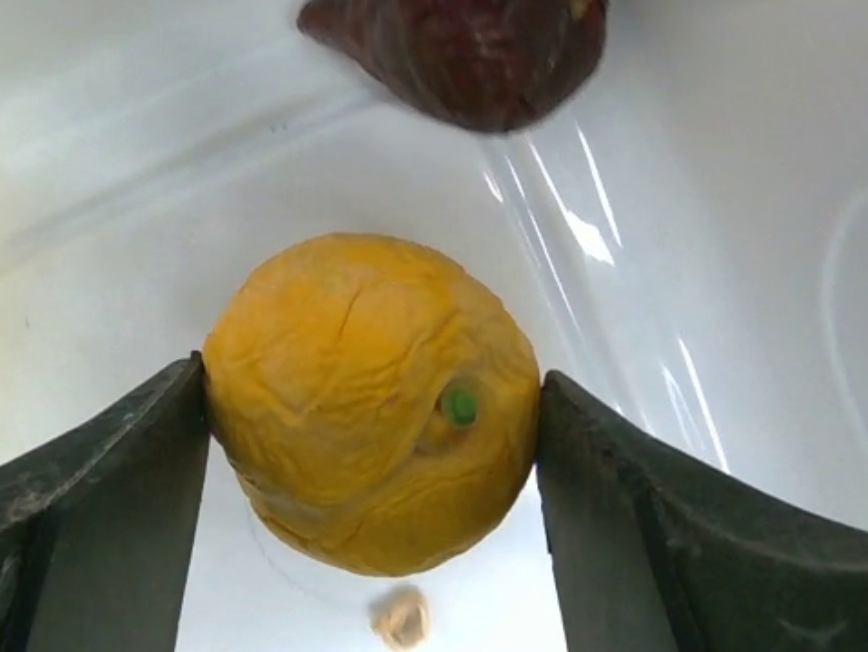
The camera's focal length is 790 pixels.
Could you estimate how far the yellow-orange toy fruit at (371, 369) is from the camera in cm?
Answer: 12 cm
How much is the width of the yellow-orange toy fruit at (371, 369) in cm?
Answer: 5 cm
